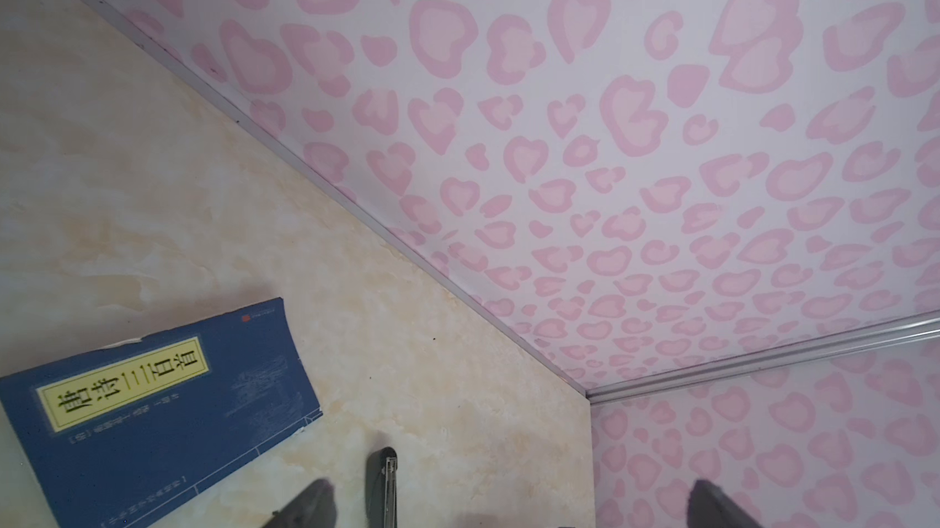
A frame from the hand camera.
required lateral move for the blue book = left
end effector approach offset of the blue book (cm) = 15.4
